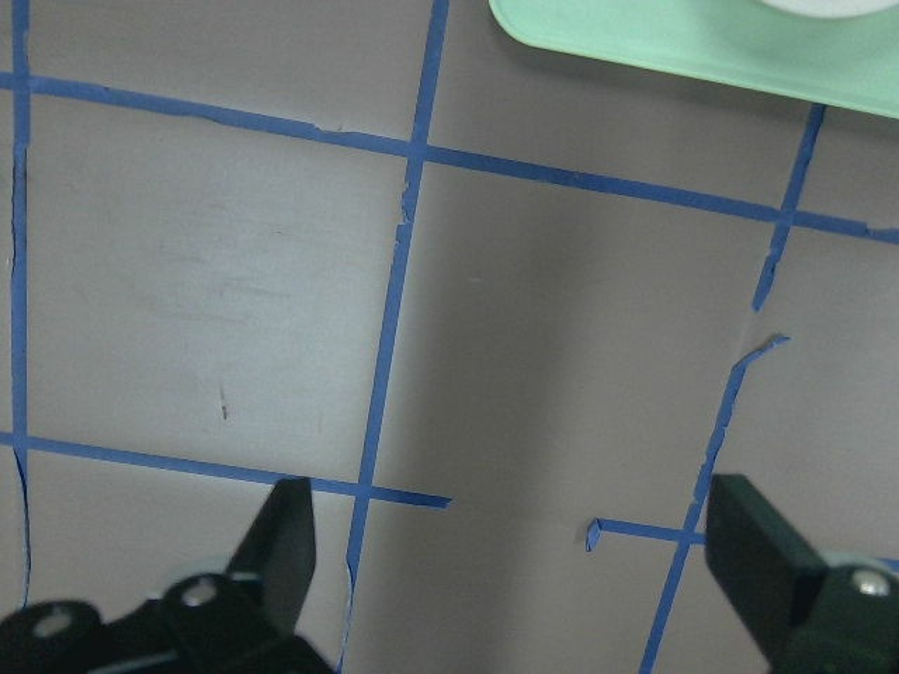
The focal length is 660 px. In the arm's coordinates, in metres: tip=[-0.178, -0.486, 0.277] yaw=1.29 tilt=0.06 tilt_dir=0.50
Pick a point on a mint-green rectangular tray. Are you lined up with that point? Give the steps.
Mint-green rectangular tray: pixel (745, 42)
Going straight down, the gripper lands at: (469, 289)
Error right in the image ~ 0.163 m
Error up in the image ~ 0.146 m
Image right, in the arm's axes = (cos(yaw), sin(yaw)) = (cos(1.29), sin(1.29)) = (0.277, 0.961)
Image up, in the arm's axes = (-sin(yaw), cos(yaw)) = (-0.961, 0.277)
Move = error right * image right + error up * image up = 0.163 * (0.277, 0.961) + 0.146 * (-0.961, 0.277) = (-0.095, 0.197) m
Target = tip + move = (-0.178, -0.486) + (-0.095, 0.197) = (-0.273, -0.289) m
Distance to move = sqrt((-0.095)**2 + 0.197**2) = 0.219 m
Lined up (within 0.02 m)? 0.219 >= 0.02, so no
